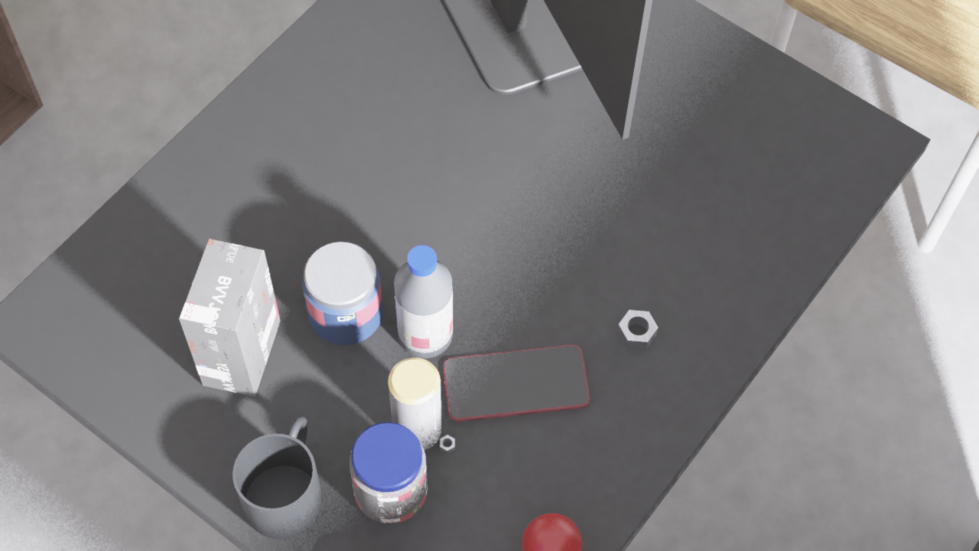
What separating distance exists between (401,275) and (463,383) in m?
0.160

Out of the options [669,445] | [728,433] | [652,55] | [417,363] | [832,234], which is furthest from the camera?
[728,433]

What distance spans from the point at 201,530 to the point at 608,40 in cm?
124.5

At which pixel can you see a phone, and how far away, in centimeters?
(515,383), 168.6 centimeters

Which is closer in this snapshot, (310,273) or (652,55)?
(310,273)

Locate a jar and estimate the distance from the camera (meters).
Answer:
(388,473), 1.530 meters

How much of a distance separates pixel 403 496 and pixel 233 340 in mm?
236

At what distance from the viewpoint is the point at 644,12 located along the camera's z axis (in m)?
1.524

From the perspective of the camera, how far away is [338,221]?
1.791 meters

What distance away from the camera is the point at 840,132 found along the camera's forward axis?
1.863m

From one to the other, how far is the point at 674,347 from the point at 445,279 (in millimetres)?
292

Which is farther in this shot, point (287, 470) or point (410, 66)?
point (410, 66)

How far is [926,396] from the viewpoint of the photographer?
2.644 meters

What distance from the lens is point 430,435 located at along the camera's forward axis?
1.620m

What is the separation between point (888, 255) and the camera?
9.116 feet

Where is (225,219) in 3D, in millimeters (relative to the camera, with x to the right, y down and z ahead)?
(-312, -66, 1790)

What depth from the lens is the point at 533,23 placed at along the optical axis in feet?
6.311

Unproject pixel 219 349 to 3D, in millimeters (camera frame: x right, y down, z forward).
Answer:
(-282, 77, 1587)

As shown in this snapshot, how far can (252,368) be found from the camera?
5.376 feet
